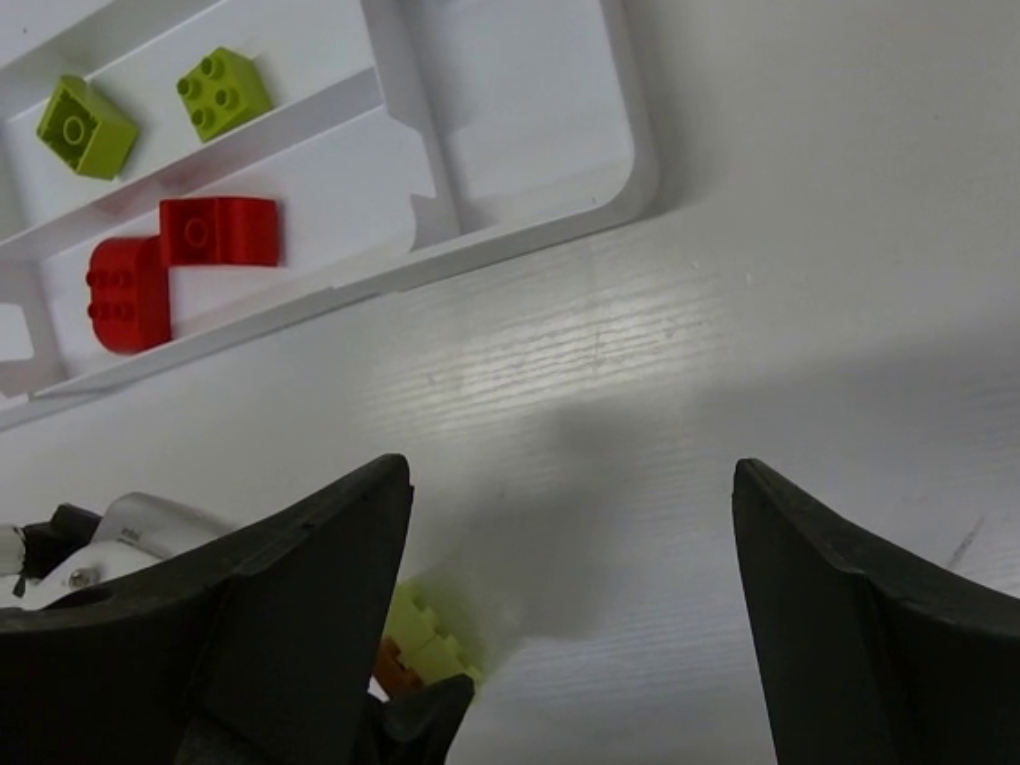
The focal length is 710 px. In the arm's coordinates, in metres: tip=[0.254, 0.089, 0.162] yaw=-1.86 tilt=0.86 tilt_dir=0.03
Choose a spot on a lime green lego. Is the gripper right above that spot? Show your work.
Lime green lego: at (82, 125)
Spot straight below the gripper: (709, 406)
Error right in the image ≈ -0.302 m
Error up in the image ≈ 0.130 m
Image right, in the arm's axes = (cos(yaw), sin(yaw)) = (cos(-1.86), sin(-1.86)) = (-0.285, -0.958)
Image up, in the arm's axes = (-sin(yaw), cos(yaw)) = (0.958, -0.285)
Move = error right · image right + error up · image up = -0.302 · (-0.285, -0.958) + 0.130 · (0.958, -0.285) = (0.211, 0.252) m
Target = tip + move = (0.254, 0.089) + (0.211, 0.252) = (0.465, 0.341) m
Length of the move = √(0.211² + 0.252²) = 0.329 m
Lined up (within 0.02 m)? 0.329 ≥ 0.02, so no
